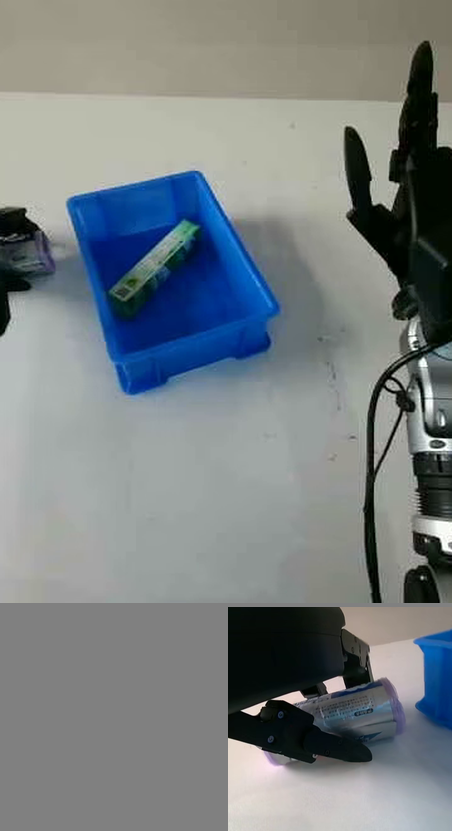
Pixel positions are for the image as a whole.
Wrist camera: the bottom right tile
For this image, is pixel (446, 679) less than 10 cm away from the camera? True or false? False
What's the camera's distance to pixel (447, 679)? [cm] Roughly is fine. 15 cm
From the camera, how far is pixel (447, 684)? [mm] 148 mm
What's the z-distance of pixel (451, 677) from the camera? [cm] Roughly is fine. 14 cm
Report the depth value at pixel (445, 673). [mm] 144 mm
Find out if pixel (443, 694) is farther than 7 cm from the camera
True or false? True
